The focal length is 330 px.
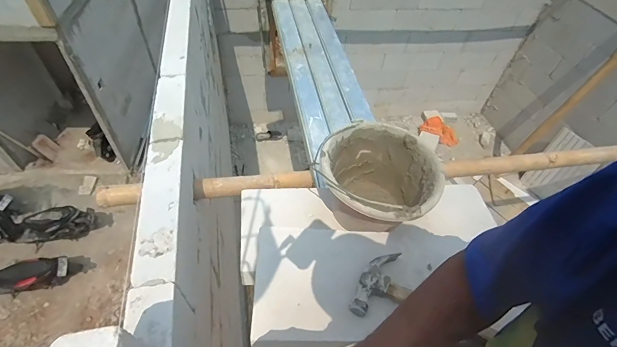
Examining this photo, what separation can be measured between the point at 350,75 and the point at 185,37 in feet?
1.99

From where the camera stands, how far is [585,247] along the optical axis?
0.629 ft

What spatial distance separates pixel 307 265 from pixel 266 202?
216 mm

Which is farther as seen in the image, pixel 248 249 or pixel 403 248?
pixel 248 249

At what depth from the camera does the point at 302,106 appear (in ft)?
3.66

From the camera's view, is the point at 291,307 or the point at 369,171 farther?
the point at 369,171

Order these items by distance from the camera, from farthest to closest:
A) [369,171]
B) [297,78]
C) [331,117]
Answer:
[297,78], [331,117], [369,171]

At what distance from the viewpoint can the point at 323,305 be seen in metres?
0.54

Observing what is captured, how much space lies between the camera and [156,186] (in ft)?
2.28

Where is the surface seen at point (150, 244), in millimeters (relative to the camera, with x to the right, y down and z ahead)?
(-296, 133, 610)

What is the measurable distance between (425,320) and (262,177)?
0.66 metres

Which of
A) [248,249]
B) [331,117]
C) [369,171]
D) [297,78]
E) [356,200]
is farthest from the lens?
[297,78]

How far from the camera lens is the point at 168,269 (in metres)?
0.59

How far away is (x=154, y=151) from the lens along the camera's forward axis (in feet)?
2.48

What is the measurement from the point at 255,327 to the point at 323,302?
115mm

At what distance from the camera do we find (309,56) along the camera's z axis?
1.32 m

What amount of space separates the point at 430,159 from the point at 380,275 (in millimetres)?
267

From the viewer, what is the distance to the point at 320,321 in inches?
20.61

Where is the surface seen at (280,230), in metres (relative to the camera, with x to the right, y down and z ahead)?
(-0.054, 0.109, 0.627)

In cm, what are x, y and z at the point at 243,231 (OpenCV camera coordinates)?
(-13.9, 12.4, 70.3)

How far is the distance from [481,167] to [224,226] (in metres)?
0.99

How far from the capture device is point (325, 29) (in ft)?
4.87

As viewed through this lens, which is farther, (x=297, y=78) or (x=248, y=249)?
(x=297, y=78)
